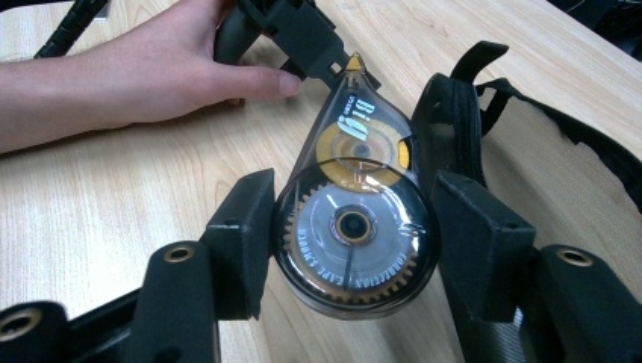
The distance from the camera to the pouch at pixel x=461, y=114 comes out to 0.18 m.
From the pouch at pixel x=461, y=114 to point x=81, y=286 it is 0.22 m.
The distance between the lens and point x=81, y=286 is 0.17 m.
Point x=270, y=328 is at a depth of 0.17 m.
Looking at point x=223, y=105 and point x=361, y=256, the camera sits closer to point x=361, y=256.
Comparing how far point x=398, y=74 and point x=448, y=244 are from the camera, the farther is point x=398, y=74.
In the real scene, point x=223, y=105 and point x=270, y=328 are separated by 0.17 m, point to point.
